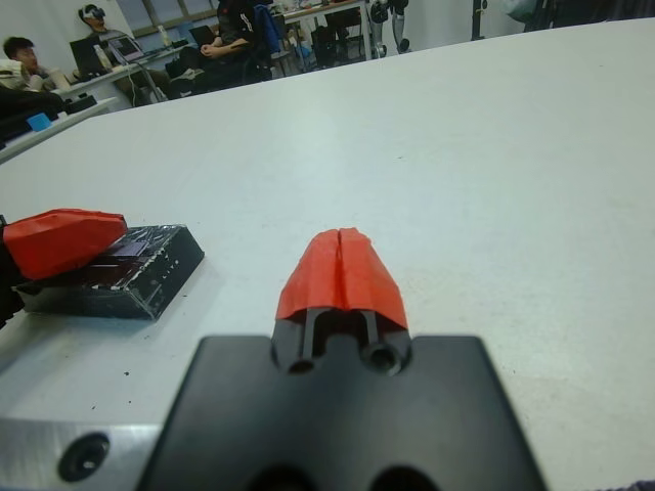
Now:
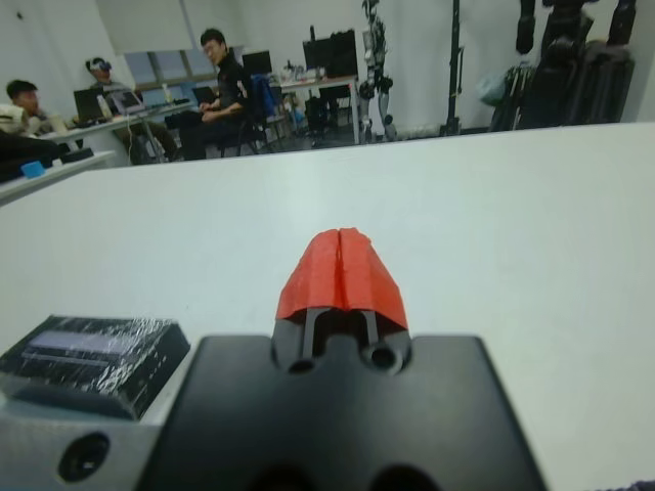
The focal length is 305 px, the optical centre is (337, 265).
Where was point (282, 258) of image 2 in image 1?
[294, 170]
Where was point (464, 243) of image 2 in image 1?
[497, 137]
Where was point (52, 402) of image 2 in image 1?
[69, 310]
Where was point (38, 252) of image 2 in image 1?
[49, 190]
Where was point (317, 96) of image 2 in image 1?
[324, 25]
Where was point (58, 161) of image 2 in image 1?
[63, 113]
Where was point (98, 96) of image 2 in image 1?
[95, 45]
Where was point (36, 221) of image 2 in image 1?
[45, 165]
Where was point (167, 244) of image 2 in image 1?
[173, 170]
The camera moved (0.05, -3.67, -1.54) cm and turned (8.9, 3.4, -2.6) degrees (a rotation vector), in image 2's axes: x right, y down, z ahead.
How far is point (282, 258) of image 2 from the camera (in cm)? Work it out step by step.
Match in image 1: (294, 170)
Lens distortion: small
Corrected for the turn = (294, 170) rotated by (-8.9, -3.4, 2.6) degrees = (280, 217)
Shift in y = 217 - 258 = -41 px
Pixels from centre = 217 - 265 = -48 px
Depth = (focal length * move down - pixels from centre * move ahead) / shift = (305 * (-3.67) - (-48) * (-1.54)) / (-41) = (-1119.35 - 73.92) / (-41) = -1193.27 / (-41) = 29.1 cm
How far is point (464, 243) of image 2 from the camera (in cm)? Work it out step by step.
Match in image 1: (497, 137)
Lens distortion: small
Corrected for the turn = (497, 137) rotated by (-8.9, -3.4, 2.6) degrees = (472, 199)
Shift in y = 199 - 243 = -44 px
Pixels from centre = 199 - 265 = -66 px
Depth = (focal length * move down - pixels from centre * move ahead) / shift = (305 * (-3.67) - (-66) * (-1.54)) / (-44) = (-1119.35 - 101.64) / (-44) = -1220.99 / (-44) = 27.7 cm
